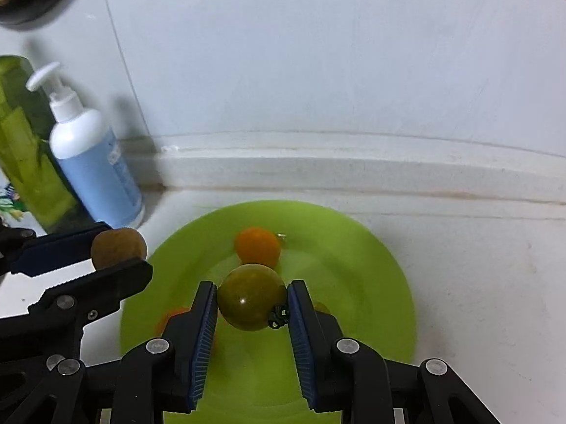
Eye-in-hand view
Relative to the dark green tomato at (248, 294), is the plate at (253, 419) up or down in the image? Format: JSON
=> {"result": "down"}
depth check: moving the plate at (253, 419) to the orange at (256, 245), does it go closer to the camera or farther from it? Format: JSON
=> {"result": "farther"}
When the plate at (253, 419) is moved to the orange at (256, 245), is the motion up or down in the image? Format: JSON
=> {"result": "up"}
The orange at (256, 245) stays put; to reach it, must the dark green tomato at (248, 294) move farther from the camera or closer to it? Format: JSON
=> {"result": "farther"}
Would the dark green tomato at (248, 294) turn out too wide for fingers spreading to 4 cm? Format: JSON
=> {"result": false}
